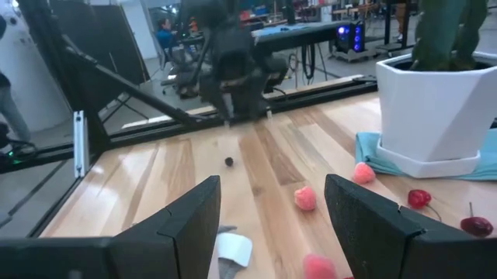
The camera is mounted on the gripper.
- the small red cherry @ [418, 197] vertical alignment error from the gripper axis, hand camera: 10.8 cm down
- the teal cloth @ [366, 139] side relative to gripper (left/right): Right
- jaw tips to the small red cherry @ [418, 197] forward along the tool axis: 15.5 cm
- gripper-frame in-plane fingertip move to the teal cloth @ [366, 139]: 18.4 cm right, 8.7 cm down
